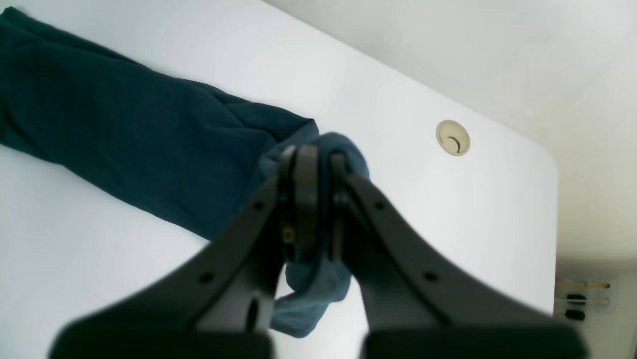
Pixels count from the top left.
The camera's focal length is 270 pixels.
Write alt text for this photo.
A dark gripper reaches over a white table with dark teal fabric lying on it.

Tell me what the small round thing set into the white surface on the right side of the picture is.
It looks like a round, beige cable-hole cover set into the tabletop.

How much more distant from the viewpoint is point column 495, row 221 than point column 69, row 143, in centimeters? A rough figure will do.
13 centimetres, approximately.

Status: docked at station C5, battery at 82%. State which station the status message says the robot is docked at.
The robot is docked at station C5.

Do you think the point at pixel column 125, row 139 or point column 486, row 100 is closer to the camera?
The point at pixel column 125, row 139 sits closer.

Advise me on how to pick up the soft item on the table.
Pinch a raised fold of the fabric gently between the fingers and lift slowly so it doesn't slip or snag.

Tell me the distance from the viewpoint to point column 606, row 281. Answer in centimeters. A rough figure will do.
Estimated at 105 centimetres.

